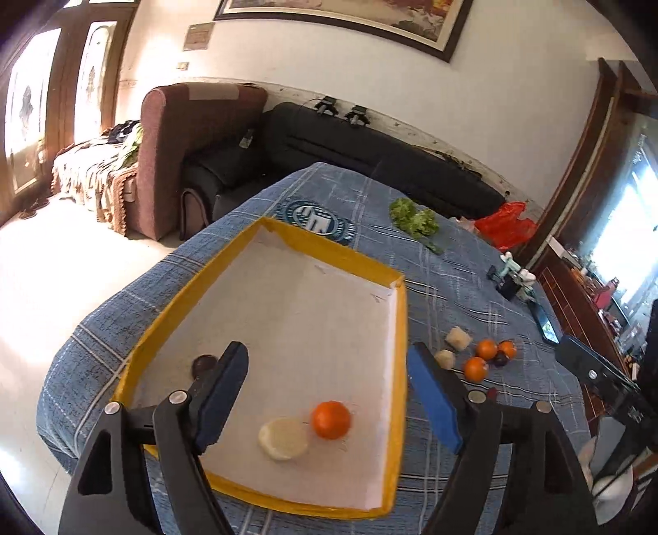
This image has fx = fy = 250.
Of the point at (228, 159) and the point at (487, 301), is the latter farther from the camera? No
Checking: how far is the point at (283, 161) from my camera right now? I need it in cm. 144.9 cm
For the point at (395, 446) and the point at (401, 301), whose distance to the camera is larger? The point at (401, 301)
Of the point at (443, 279) and the point at (325, 292), which is a longer way from the camera? The point at (443, 279)
Measure the straight-line distance from the point at (395, 446) to the point at (401, 301). I need it in cm. 18.7 cm
What is the distance between the point at (283, 161) and the point at (325, 292), measured point to point? I need it in cm. 136.7 cm
Distance, the point at (443, 279) to the point at (487, 301)? I need it in cm. 10.6 cm
